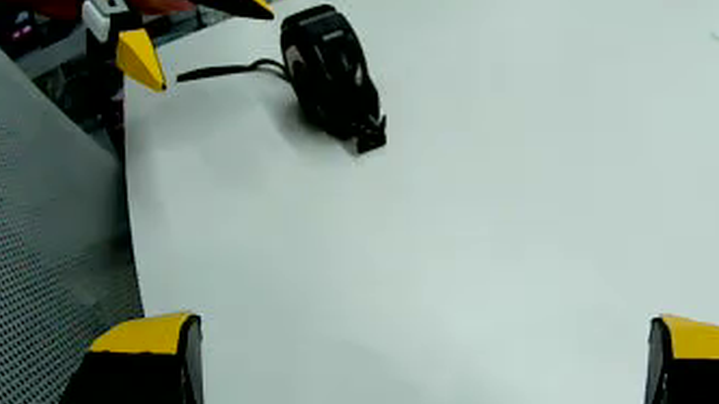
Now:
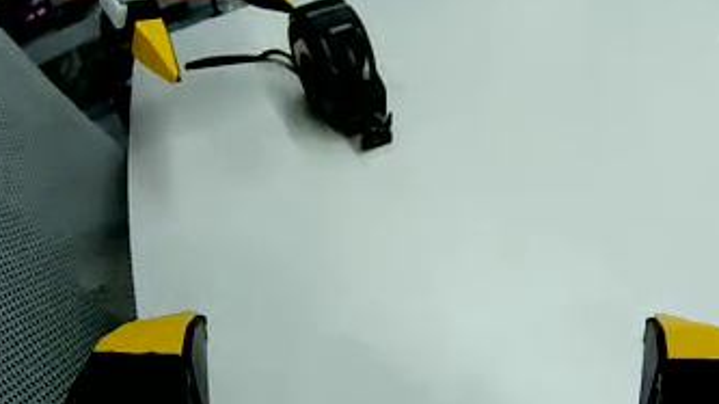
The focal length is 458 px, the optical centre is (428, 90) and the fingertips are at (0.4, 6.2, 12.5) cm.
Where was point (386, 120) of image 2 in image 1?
[380, 123]
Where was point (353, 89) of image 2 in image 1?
[345, 94]
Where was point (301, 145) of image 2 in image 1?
[295, 151]
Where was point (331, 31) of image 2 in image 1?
[324, 38]
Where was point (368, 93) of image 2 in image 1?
[361, 98]
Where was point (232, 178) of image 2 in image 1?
[226, 186]
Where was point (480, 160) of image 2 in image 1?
[473, 159]
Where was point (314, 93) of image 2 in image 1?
[307, 100]
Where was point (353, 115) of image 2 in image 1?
[346, 119]
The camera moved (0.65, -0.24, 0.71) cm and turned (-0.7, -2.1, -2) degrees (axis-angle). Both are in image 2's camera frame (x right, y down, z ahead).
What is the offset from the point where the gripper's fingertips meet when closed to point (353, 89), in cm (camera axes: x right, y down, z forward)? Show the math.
In image 1: (345, 94)
Lens distortion: small
Without the rotation = (345, 94) rotated by (0.7, 2.1, 2) degrees = (362, 86)
Disparity in x = 362 − 353 = 9 px, too small to triangulate
Depth ≈ 32.2 cm
Right of the camera = (x − centre x) × depth / focal length = (353 − 428) × 32.2 / 458 = -5.3 cm
Down from the camera = (y − centre y) × depth / focal length = (89 − 90) × 32.2 / 458 = -0.1 cm
From the fingertips = (right, down, depth) − fingertips = (-5.3, -0.1, 32.2) − (0.4, 6.2, 12.5) = (-5.7, -6.3, 19.7) cm
Between the fingers? no
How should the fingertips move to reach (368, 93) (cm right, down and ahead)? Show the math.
In image 1: (361, 98)
Lens distortion: small
Without the rotation = (361, 98) rotated by (0.7, 2.1, 2) degrees = (378, 90)
Disparity in x = 378 − 368 = 10 px
Pixels from centre = 378 − 428 = -50 px
Depth = (focal length × move right − pixels from centre × move ahead) / disparity = (458 × 0.65 − (-50) × 0.71) / 10 = (297.7 − (-35.5)) / 10 = 333.2 / 10 = 33.3 cm
Right of the camera = (x − centre x) × depth / focal length = (368 − 428) × 33.3 / 458 = -4.4 cm
Down from the camera = (y − centre y) × depth / focal length = (93 − 90) × 33.3 / 458 = 0.2 cm
From the fingertips = (right, down, depth) − fingertips = (-4.4, 0.2, 33.3) − (0.4, 6.2, 12.5) = (-4.8, -6.0, 20.8) cm
Between the fingers? no
